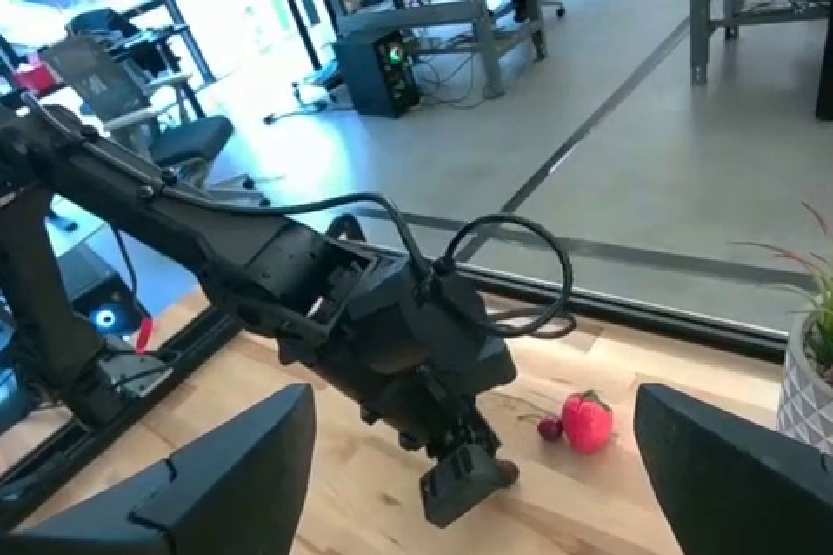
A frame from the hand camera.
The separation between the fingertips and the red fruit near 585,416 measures 39.2 cm.
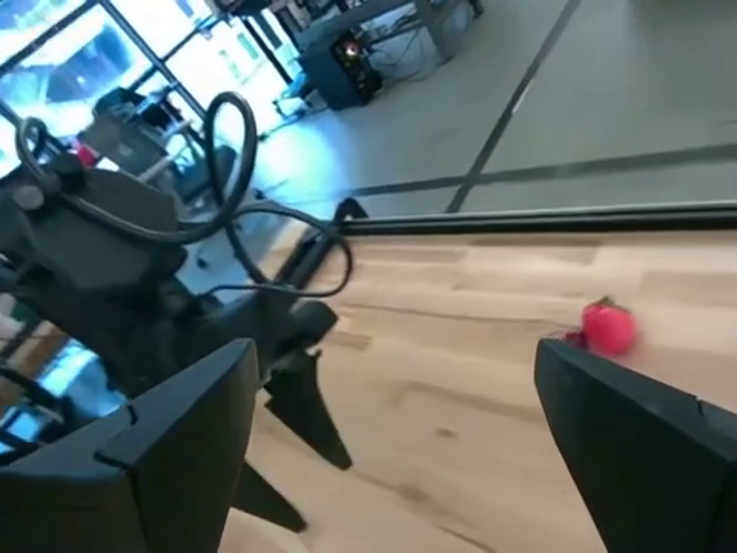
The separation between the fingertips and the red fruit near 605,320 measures 40.2 cm.
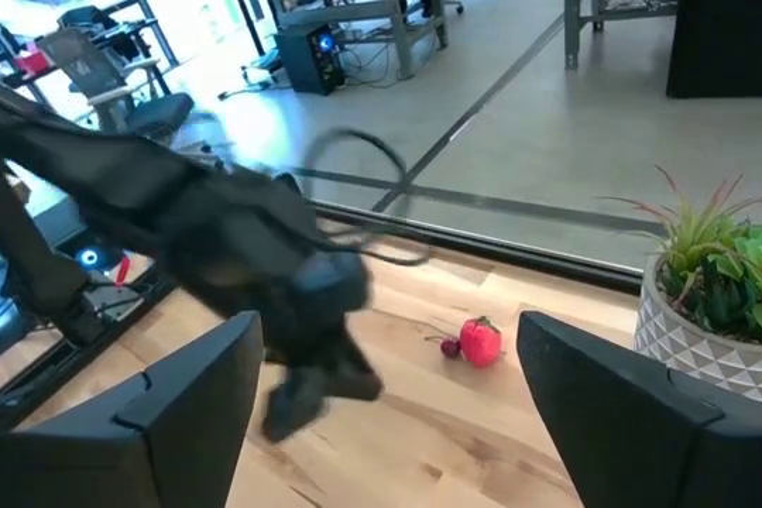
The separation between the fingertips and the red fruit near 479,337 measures 39.2 cm.
